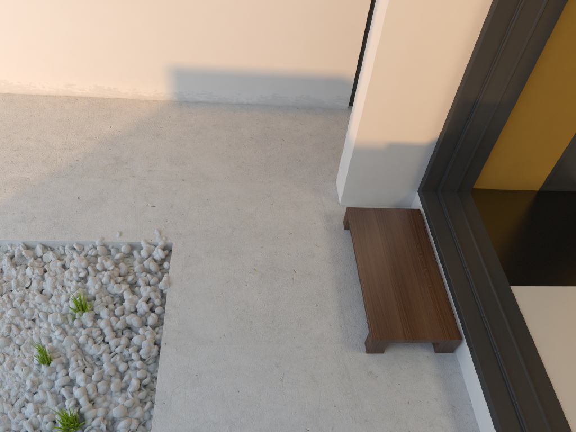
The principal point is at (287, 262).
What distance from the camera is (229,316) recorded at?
6.46ft

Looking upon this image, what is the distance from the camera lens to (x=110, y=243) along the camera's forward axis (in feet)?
7.11

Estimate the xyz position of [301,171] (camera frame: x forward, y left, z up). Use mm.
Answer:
(2561, -68, 470)

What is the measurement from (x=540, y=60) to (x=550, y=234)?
0.77 m

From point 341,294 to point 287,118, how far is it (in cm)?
125

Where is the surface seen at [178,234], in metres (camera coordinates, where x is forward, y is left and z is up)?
(2.22, 0.49, 0.13)

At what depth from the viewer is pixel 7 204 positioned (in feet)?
7.33

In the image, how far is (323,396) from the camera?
70.5 inches

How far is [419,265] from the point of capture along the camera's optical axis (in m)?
2.10

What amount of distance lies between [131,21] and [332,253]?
5.09 feet

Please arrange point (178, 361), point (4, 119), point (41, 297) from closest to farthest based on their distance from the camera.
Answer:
1. point (178, 361)
2. point (41, 297)
3. point (4, 119)

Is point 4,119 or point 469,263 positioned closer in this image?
point 469,263

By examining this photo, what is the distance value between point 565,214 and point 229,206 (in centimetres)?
158

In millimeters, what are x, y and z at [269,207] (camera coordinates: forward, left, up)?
(2379, 88, 267)

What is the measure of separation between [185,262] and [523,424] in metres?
1.41

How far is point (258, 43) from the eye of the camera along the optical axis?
2.62m

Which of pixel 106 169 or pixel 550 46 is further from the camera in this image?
pixel 106 169

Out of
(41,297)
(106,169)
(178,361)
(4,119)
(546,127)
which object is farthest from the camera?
(4,119)

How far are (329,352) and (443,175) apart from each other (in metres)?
1.00

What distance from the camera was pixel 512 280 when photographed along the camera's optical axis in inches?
80.6

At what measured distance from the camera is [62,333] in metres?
1.86

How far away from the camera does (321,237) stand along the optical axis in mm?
2285

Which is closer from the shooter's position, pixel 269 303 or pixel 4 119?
pixel 269 303
